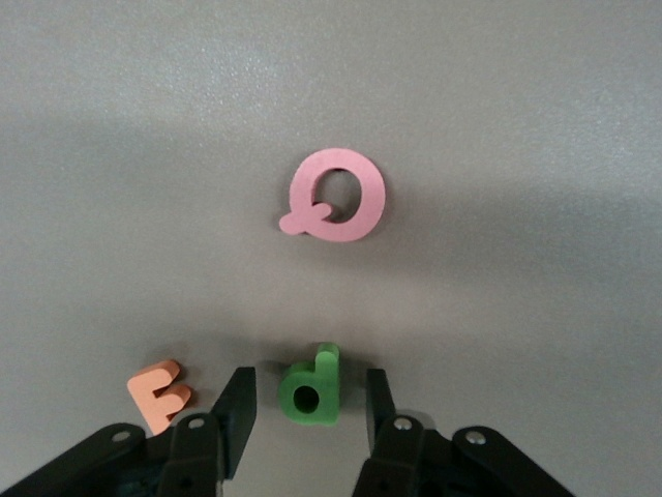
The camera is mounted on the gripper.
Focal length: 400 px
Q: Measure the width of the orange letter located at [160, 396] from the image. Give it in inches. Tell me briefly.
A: Somewhere near 0.8 in.
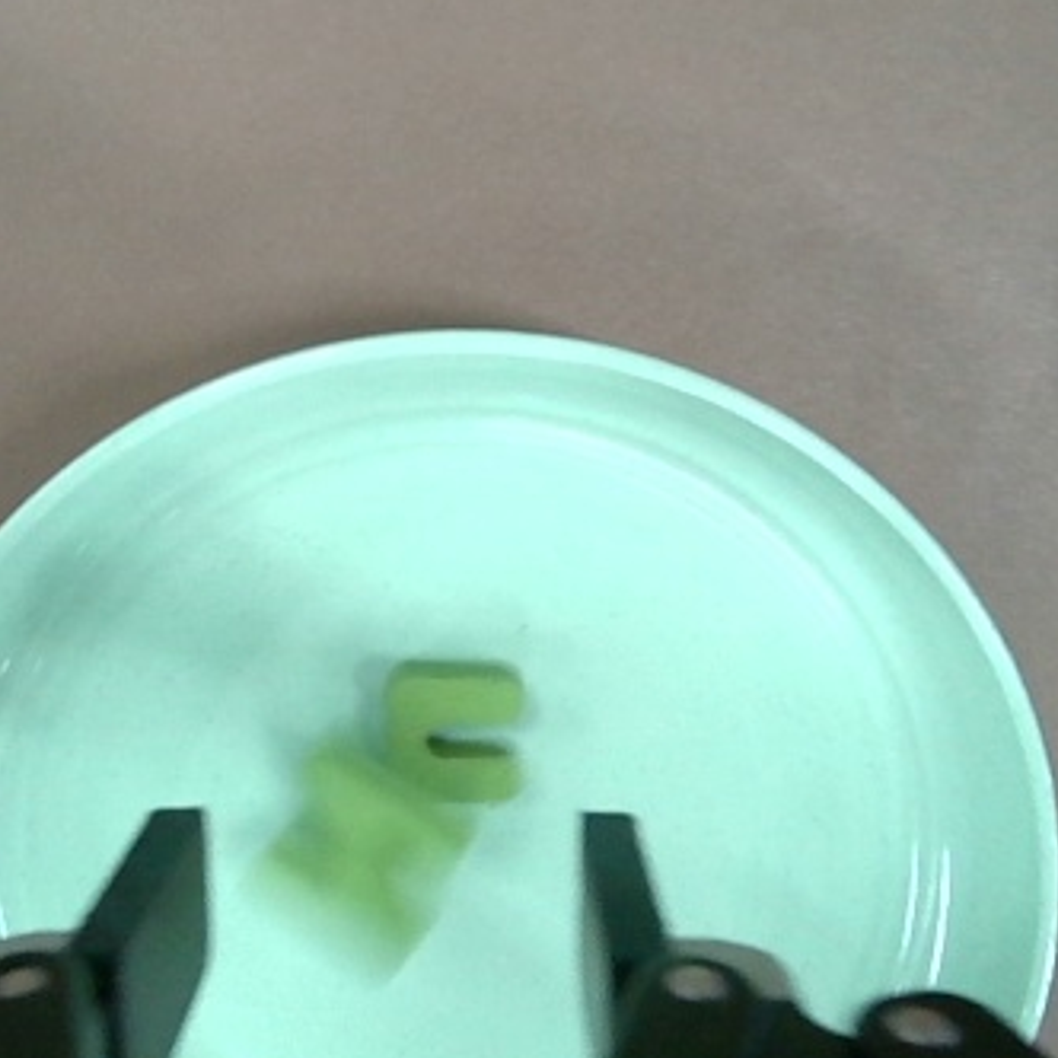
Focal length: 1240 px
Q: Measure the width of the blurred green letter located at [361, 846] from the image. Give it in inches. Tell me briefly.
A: Somewhere near 1.1 in.
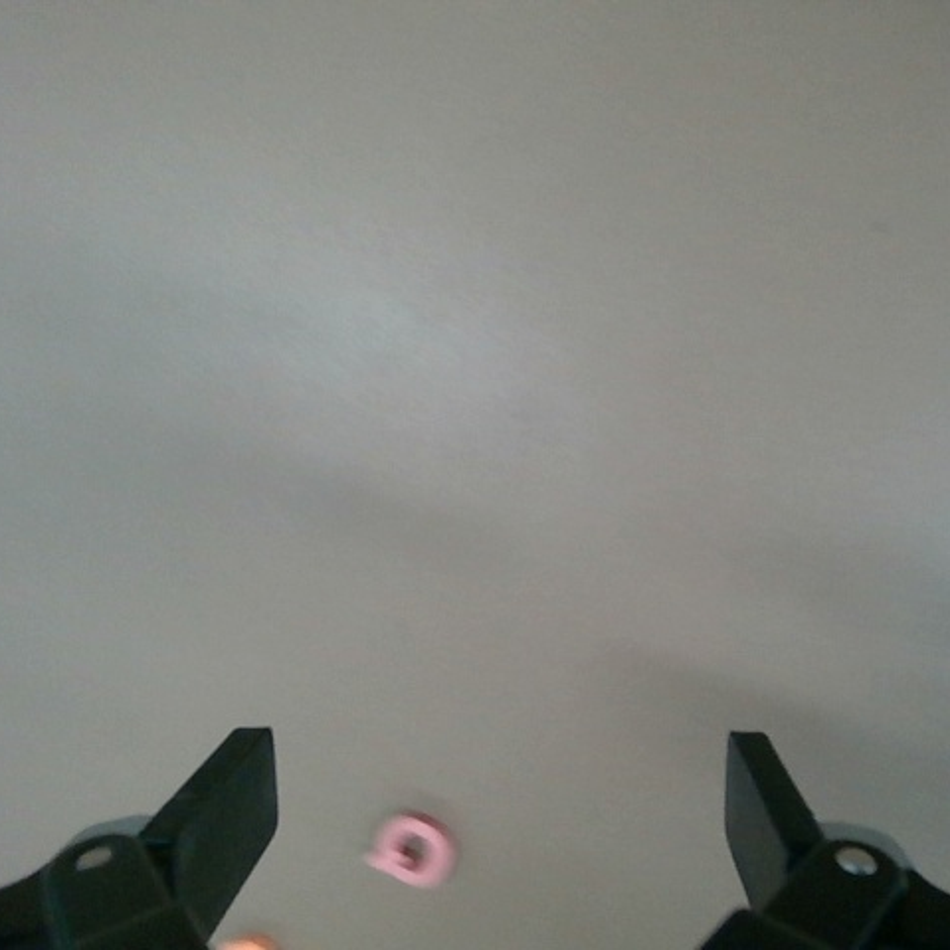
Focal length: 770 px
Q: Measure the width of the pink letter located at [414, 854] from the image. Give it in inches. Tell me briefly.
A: Somewhere near 1.6 in.
